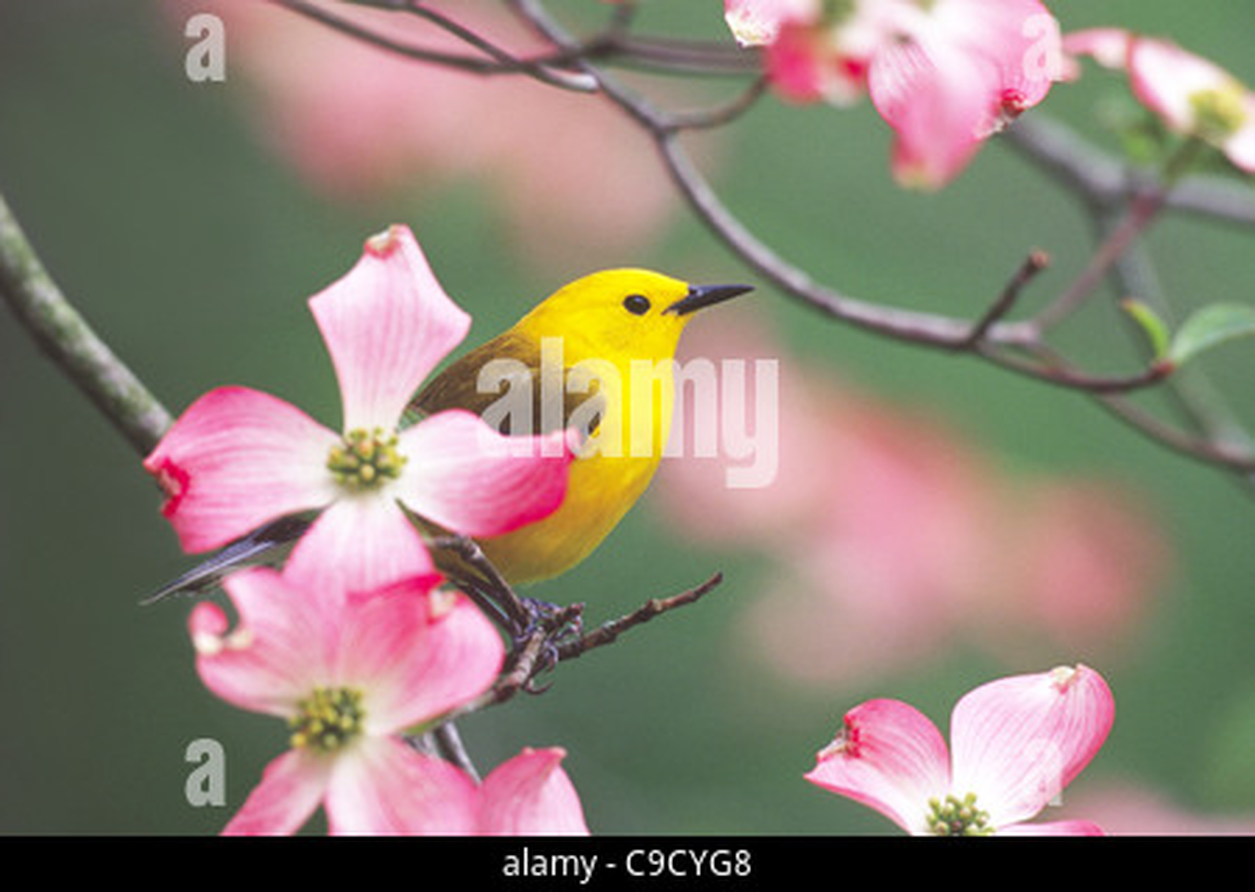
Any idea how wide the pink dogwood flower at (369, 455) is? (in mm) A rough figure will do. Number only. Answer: 67
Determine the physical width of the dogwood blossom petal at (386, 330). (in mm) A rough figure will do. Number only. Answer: 26
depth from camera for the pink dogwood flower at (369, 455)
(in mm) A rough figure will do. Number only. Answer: 397
